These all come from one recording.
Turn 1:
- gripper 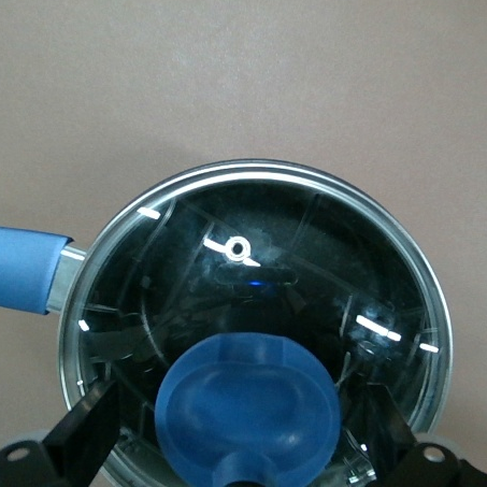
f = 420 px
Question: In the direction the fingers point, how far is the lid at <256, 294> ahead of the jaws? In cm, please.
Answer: 0.9cm

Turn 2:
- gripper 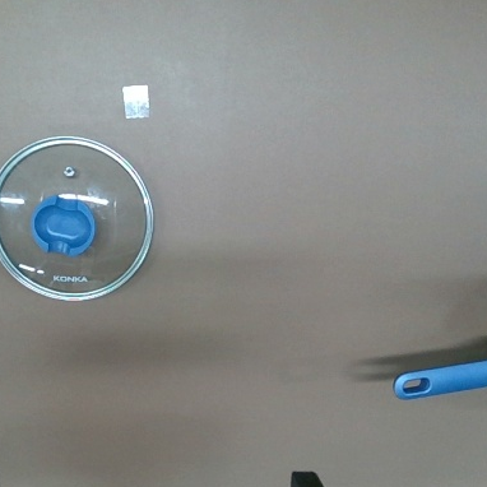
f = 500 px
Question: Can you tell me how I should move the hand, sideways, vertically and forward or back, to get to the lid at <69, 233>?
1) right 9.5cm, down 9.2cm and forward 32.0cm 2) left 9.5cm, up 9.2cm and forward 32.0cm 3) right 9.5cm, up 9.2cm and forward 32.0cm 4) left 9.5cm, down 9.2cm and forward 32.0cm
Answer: 2

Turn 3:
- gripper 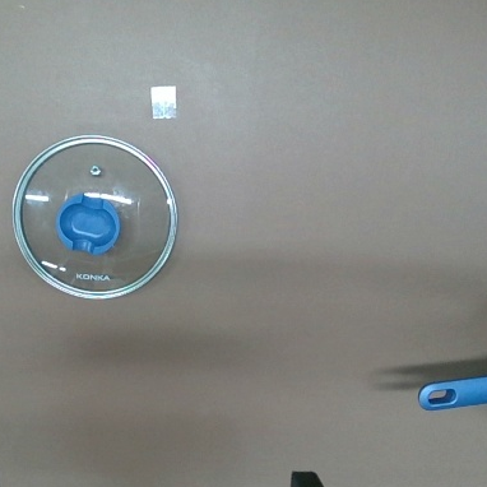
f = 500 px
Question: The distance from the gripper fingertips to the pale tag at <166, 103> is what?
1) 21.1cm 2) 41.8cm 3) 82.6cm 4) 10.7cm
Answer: 2

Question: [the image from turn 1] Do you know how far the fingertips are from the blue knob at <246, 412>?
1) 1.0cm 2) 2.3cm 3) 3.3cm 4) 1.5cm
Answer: 3

